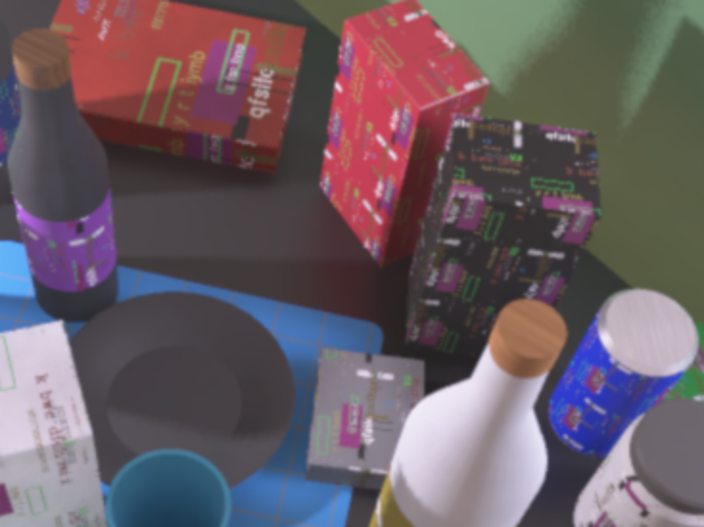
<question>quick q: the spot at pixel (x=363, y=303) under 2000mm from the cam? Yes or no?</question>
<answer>yes</answer>
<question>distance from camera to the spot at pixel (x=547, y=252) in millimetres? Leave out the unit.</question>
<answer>719</answer>
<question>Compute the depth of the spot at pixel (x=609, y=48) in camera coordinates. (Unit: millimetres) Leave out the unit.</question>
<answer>932</answer>
